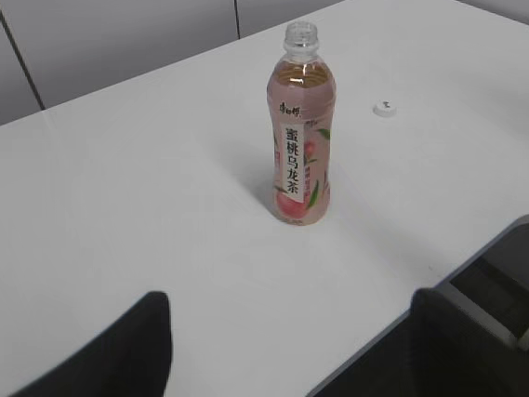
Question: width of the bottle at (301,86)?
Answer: About 2.1 inches.

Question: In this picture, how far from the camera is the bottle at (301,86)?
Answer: About 15.2 inches.

